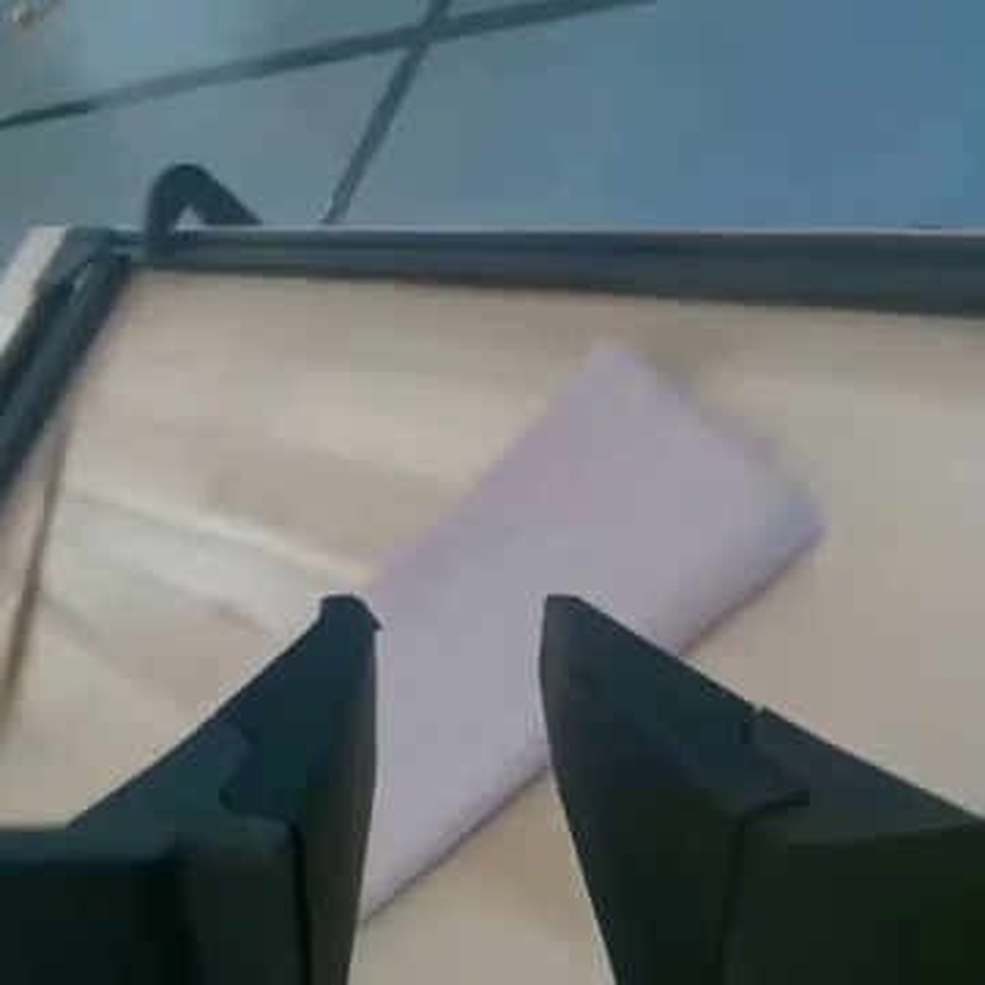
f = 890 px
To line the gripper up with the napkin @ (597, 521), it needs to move 0.07 meters right.
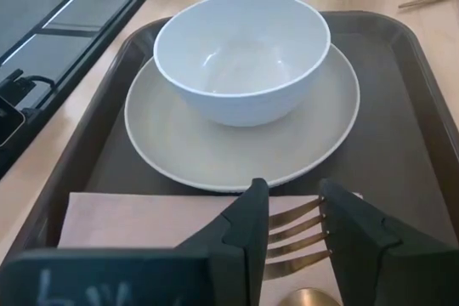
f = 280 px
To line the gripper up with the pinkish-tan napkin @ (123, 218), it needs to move 0.13 meters left.
